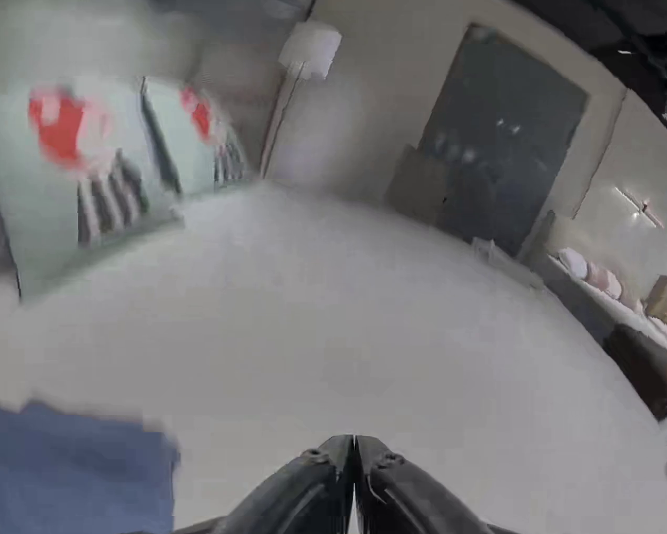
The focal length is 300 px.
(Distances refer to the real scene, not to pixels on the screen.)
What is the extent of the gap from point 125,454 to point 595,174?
151.05 inches

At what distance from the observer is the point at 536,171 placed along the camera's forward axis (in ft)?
8.119

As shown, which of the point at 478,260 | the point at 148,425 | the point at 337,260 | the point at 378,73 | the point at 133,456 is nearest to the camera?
the point at 133,456

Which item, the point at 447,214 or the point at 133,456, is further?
the point at 447,214

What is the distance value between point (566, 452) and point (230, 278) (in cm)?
65.0

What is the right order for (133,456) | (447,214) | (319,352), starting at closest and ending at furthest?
1. (133,456)
2. (319,352)
3. (447,214)

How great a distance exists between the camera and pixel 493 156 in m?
2.514

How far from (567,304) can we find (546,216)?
42.71 inches

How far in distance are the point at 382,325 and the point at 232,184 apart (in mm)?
734

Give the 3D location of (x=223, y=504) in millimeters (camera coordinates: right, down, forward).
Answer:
(-103, 200, 194)

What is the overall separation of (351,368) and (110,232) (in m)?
0.477

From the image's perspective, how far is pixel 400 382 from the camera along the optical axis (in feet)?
1.292

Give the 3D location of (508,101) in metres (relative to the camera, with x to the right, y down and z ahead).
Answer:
(1.581, -1.644, 2.274)

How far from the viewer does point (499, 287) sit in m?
0.932

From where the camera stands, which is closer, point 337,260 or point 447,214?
point 337,260

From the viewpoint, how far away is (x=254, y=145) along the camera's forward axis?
2.430m

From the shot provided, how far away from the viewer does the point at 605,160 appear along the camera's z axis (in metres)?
2.210

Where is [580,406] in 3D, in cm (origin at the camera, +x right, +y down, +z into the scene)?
(52.0, 27.5, 43.3)

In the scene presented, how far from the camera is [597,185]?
2.335 metres

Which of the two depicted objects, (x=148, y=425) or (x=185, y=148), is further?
(x=185, y=148)

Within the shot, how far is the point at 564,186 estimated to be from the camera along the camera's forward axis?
245.6 centimetres

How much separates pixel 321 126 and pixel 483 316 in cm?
244.1

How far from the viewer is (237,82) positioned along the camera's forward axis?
1.746 m
